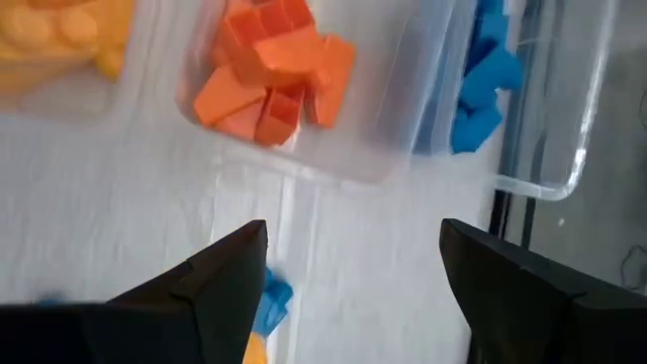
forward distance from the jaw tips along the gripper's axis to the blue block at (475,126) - 291 millimeters.
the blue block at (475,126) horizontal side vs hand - Right.
